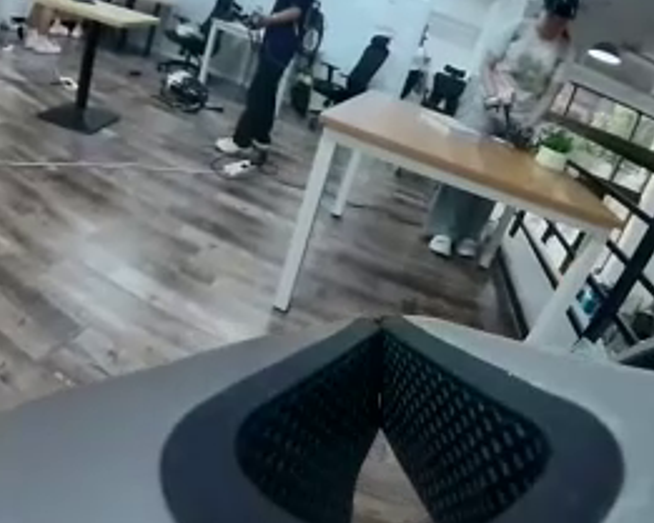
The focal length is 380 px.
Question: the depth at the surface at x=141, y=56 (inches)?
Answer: Maybe 157.5 in.

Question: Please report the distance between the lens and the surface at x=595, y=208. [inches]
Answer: Roughly 41.0 in from the viewpoint.

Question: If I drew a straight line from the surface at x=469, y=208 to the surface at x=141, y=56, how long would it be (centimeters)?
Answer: Straight line: 423.4 cm.

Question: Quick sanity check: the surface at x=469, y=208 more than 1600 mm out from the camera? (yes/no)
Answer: Yes

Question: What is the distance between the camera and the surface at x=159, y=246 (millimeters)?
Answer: Depth: 1562 mm.

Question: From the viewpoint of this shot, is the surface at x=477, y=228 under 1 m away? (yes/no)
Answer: No

